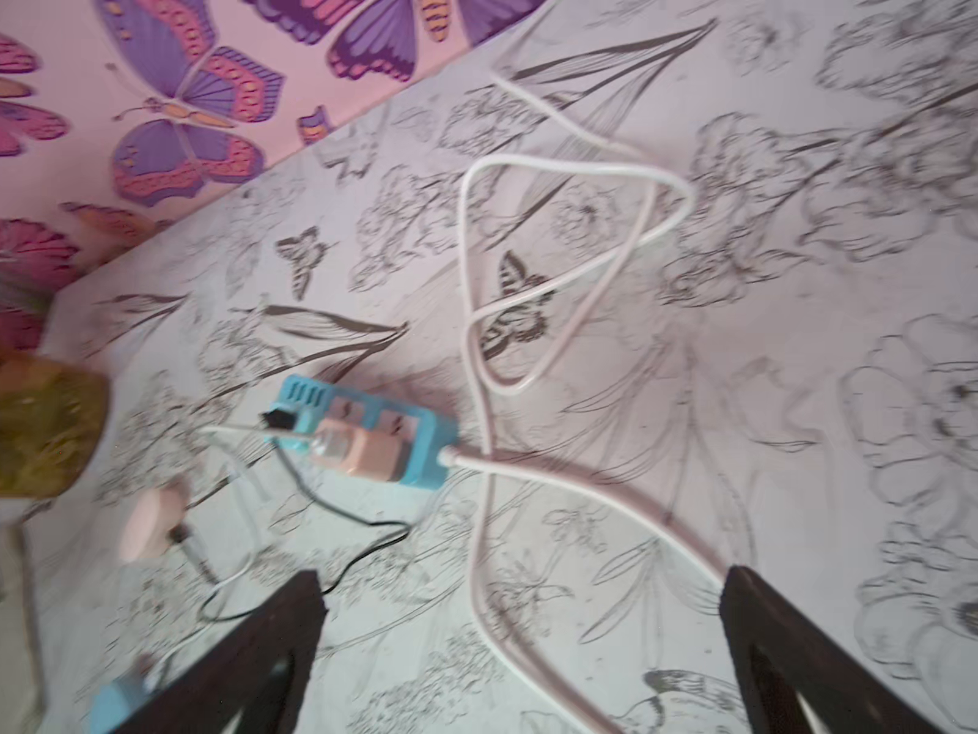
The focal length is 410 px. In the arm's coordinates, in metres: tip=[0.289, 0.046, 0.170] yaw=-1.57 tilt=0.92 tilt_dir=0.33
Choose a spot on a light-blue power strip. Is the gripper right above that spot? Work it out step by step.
Light-blue power strip: pixel (431, 449)
Where the gripper would land: (634, 564)
Offset right in the image ≈ -0.121 m
Offset up in the image ≈ 0.062 m
Image right, in the arm's axes = (cos(yaw), sin(yaw)) = (cos(-1.57), sin(-1.57)) = (0.001, -1.000)
Image up, in the arm's axes = (-sin(yaw), cos(yaw)) = (1.000, 0.001)
Move = offset right · image right + offset up · image up = -0.121 · (0.001, -1.000) + 0.062 · (1.000, 0.001) = (0.062, 0.121) m
New position = tip + move = (0.289, 0.046) + (0.062, 0.121) = (0.351, 0.167) m
Distance to move = √(0.062² + 0.121²) = 0.136 m
Lined up (within 0.02 m)? 0.136 ≥ 0.02, so no
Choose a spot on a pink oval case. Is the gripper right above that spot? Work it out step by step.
Pink oval case: pixel (147, 525)
Where the gripper would land: (634, 564)
Offset right in the image ≈ -0.415 m
Offset up in the image ≈ 0.018 m
Image right, in the arm's axes = (cos(yaw), sin(yaw)) = (cos(-1.57), sin(-1.57)) = (0.001, -1.000)
Image up, in the arm's axes = (-sin(yaw), cos(yaw)) = (1.000, 0.001)
Move = offset right · image right + offset up · image up = -0.415 · (0.001, -1.000) + 0.018 · (1.000, 0.001) = (0.018, 0.415) m
New position = tip + move = (0.289, 0.046) + (0.018, 0.415) = (0.307, 0.461) m
Distance to move = √(0.018² + 0.415²) = 0.415 m
Lined up (within 0.02 m)? 0.415 ≥ 0.02, so no
